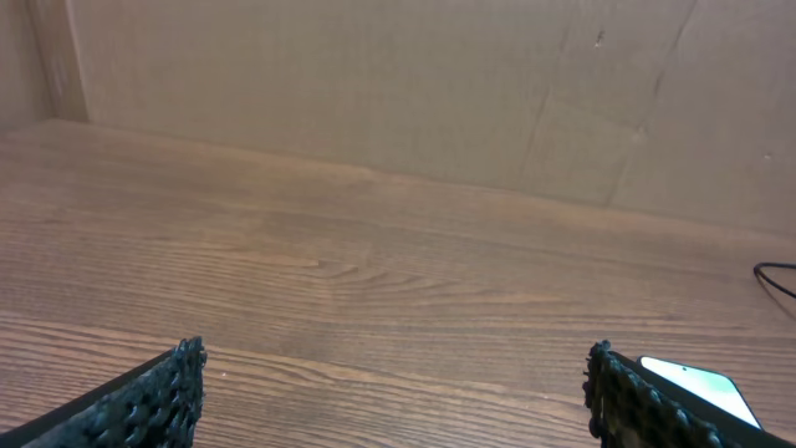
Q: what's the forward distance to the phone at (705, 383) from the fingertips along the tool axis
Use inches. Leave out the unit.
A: 6.4
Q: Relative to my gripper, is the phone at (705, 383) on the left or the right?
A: right
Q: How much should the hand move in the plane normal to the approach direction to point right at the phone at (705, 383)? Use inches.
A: 9.7 right, then 7.2 down
